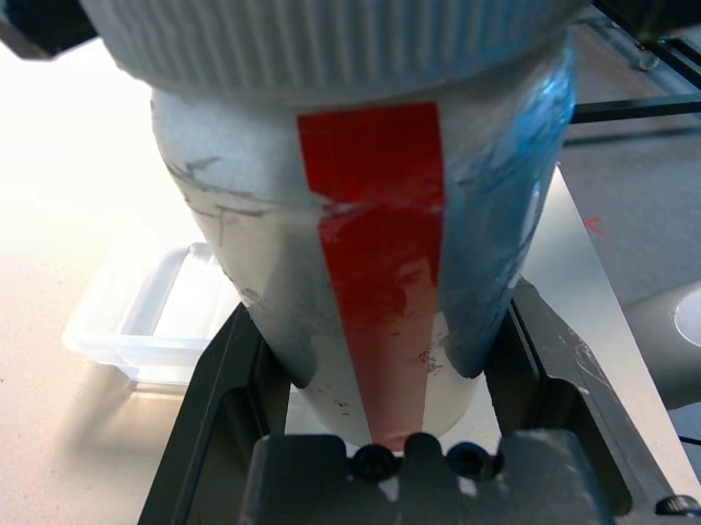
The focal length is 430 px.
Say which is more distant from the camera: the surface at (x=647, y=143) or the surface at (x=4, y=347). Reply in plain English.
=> The surface at (x=647, y=143), it's more distant.
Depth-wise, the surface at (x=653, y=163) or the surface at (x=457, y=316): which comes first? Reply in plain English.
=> The surface at (x=457, y=316) is the nearer one.
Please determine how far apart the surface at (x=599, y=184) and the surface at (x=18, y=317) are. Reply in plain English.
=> Best guess: 122.0 centimetres.
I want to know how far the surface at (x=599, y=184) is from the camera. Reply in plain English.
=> About 110.4 centimetres from the camera.
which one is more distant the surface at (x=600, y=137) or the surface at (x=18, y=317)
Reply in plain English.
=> That's the surface at (x=600, y=137).
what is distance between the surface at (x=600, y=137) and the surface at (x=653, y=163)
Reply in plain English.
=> About 15.4 centimetres, straight-line.
